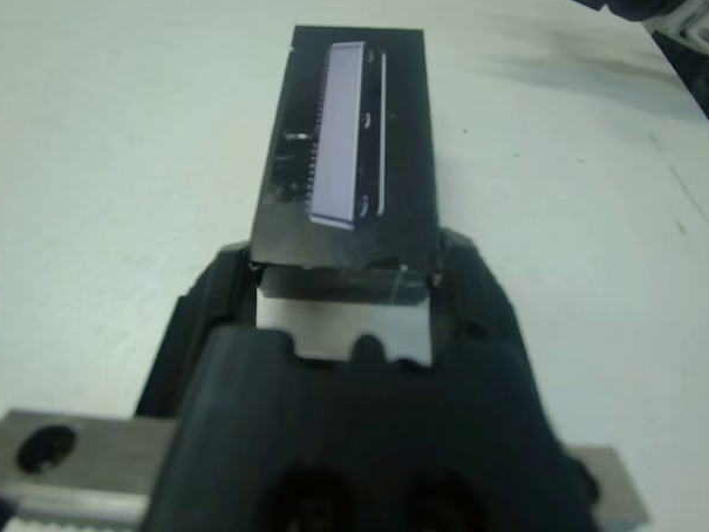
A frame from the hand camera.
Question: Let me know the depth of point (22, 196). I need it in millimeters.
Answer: That's 149 mm.

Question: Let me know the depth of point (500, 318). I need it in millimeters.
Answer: That's 75 mm.

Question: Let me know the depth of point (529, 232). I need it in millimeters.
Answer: That's 163 mm.

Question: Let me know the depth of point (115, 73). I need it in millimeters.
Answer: That's 201 mm.

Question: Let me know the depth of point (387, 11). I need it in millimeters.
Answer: That's 267 mm.

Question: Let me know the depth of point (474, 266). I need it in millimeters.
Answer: That's 88 mm.

